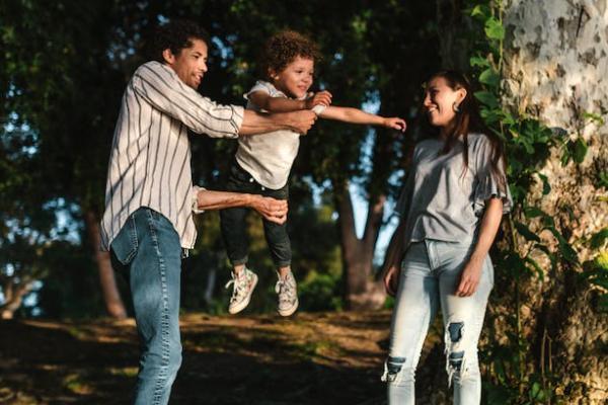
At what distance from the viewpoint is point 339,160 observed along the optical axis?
12180mm

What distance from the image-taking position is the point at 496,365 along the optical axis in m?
5.50

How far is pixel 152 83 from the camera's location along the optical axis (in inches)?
161

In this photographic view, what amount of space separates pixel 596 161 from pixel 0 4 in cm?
697

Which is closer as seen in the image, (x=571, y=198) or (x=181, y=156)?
(x=181, y=156)

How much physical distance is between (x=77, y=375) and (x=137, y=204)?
522 cm

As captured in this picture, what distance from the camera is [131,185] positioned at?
4020mm

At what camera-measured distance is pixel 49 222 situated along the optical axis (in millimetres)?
25969

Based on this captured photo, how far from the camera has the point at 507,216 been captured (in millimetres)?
5543

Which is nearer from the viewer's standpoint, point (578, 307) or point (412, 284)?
point (412, 284)

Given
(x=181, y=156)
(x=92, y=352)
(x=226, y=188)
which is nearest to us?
(x=181, y=156)

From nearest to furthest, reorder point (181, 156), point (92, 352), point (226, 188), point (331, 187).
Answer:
1. point (181, 156)
2. point (226, 188)
3. point (92, 352)
4. point (331, 187)

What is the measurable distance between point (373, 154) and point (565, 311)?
27.4ft

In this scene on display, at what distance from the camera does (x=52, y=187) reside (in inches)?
577

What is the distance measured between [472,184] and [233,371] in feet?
16.2

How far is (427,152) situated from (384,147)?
8.92m

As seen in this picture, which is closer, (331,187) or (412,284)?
(412,284)

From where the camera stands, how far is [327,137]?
1138cm

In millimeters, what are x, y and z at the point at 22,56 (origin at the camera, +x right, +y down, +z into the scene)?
(-3247, -1691, 10289)

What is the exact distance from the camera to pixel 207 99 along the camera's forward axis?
4172 mm

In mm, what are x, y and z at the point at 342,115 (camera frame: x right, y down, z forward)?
(185, -422, 4340)

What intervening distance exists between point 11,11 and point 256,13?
110 inches

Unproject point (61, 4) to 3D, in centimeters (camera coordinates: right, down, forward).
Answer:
(-302, -246, 1109)
